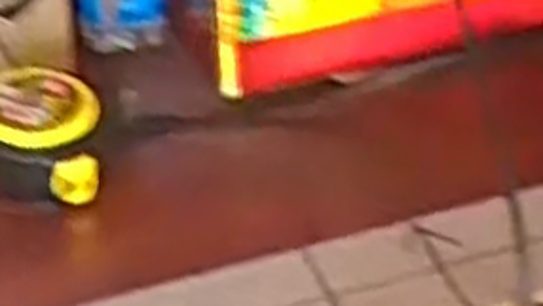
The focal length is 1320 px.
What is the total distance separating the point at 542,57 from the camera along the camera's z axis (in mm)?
884

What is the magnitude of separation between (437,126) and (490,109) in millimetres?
36

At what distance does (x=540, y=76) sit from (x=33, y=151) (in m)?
0.34

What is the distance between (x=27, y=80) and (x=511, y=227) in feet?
0.93

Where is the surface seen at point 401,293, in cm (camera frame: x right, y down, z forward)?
(6.6, 7.2, 69.0)

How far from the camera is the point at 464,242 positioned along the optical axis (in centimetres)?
71.0

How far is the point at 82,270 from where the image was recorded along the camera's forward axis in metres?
0.76

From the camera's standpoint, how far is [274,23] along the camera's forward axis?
0.85m

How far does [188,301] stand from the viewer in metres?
0.67

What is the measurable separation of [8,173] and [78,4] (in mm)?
180

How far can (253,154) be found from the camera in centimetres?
83.7

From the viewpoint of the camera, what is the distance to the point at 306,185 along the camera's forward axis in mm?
850

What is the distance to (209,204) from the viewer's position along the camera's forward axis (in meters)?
0.77

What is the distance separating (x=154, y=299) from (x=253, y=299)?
0.05 metres

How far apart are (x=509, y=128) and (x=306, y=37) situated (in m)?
0.14

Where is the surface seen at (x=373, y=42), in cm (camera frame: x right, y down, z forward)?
(6.5, -7.1, 85.7)

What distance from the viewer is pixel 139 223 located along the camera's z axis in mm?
761

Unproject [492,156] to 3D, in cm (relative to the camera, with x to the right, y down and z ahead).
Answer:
(14.2, 0.2, 87.6)
